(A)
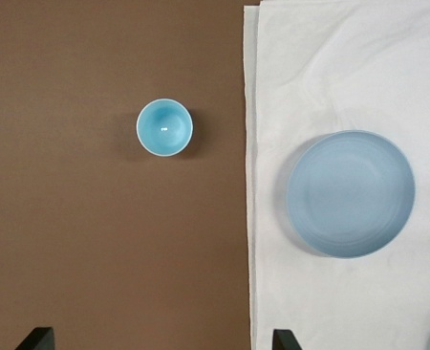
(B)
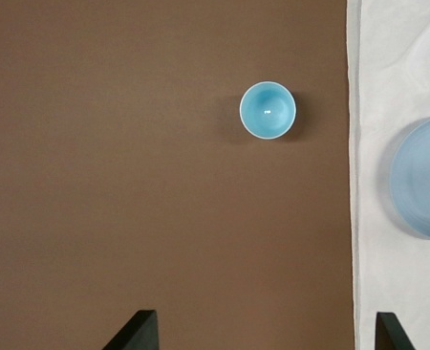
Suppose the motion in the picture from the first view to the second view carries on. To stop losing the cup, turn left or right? right
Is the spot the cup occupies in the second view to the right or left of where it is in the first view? right
